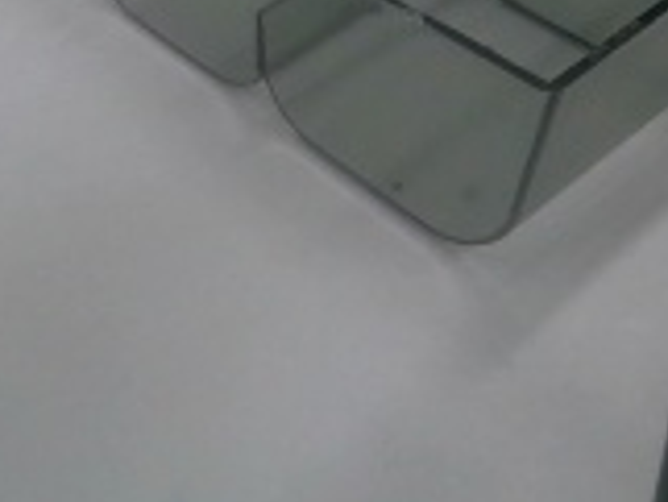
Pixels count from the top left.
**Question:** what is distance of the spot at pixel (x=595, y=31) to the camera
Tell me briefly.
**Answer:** The camera is 214 mm from the spot at pixel (x=595, y=31).

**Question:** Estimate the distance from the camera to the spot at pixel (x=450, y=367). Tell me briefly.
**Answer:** 162 mm from the camera.

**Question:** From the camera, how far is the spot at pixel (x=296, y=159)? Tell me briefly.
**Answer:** Close to 190 mm.

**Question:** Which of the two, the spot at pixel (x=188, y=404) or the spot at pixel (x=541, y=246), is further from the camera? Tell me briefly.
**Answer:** The spot at pixel (x=541, y=246), I'd say.

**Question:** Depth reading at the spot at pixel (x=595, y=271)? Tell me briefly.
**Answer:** Roughly 176 mm from the viewpoint.

